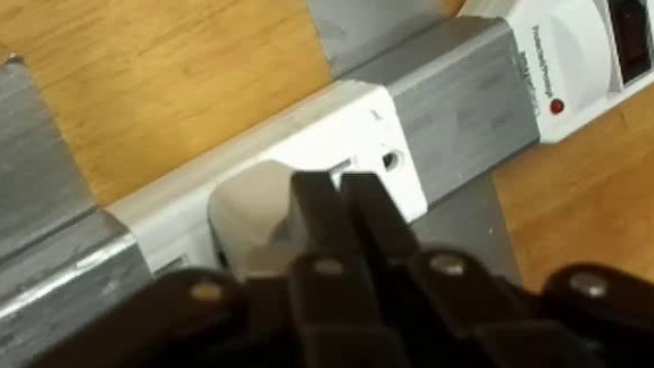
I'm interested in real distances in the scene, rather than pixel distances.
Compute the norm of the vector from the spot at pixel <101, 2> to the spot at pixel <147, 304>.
13.0 cm
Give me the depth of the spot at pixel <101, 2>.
21.9 cm
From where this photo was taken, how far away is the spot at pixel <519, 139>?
27.1 cm
